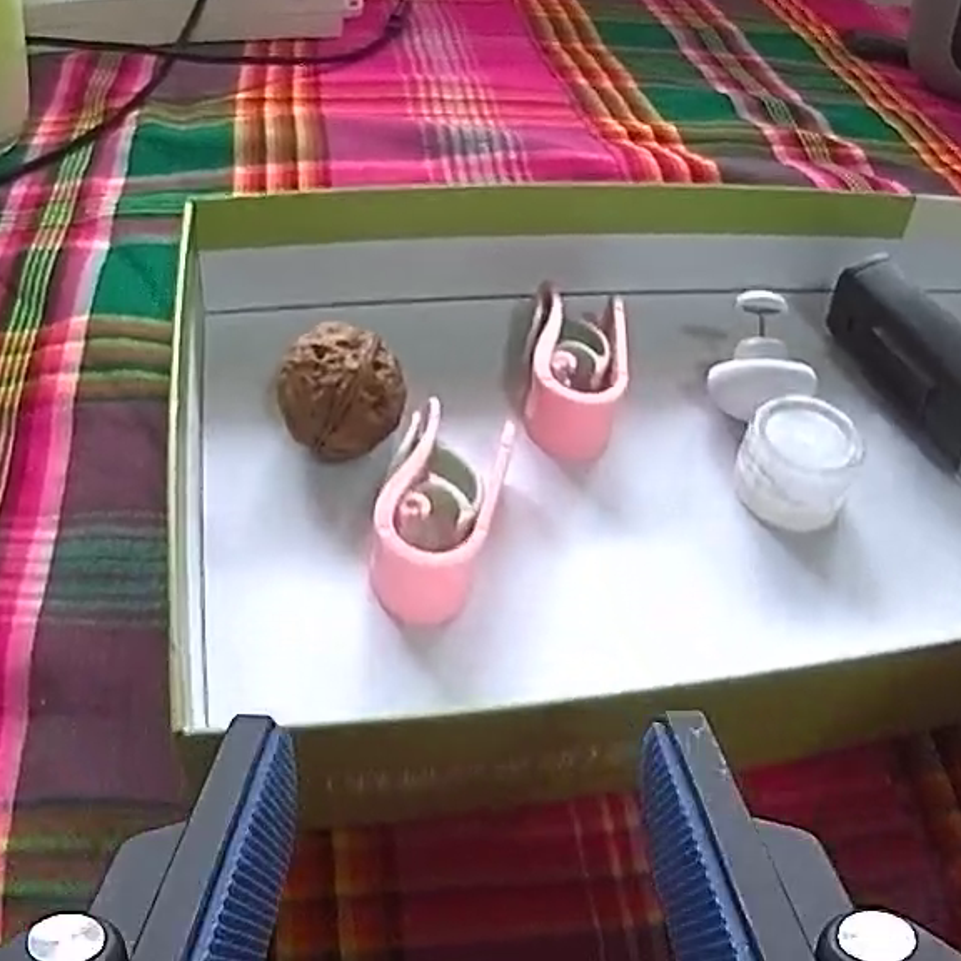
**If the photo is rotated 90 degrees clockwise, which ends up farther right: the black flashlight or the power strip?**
the power strip

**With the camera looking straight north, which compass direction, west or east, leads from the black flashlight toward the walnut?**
west

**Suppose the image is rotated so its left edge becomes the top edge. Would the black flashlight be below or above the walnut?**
below

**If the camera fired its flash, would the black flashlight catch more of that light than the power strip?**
yes

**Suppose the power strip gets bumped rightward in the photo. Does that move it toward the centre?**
yes

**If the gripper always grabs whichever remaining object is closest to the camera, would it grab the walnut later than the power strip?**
no

